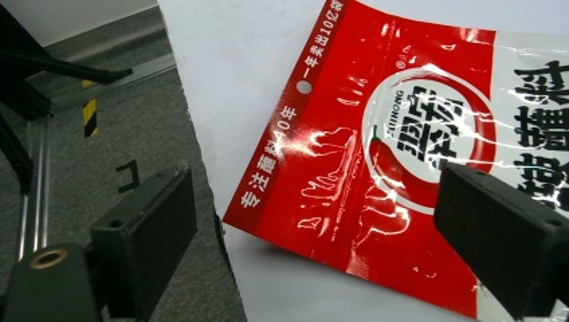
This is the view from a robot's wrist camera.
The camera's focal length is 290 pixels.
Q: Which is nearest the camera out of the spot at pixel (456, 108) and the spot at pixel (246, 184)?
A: The spot at pixel (246, 184).
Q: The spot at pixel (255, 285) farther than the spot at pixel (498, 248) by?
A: 2.3 inches.
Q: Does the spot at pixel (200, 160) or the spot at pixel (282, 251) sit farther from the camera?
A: The spot at pixel (200, 160).
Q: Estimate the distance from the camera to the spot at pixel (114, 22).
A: 49.7 inches.
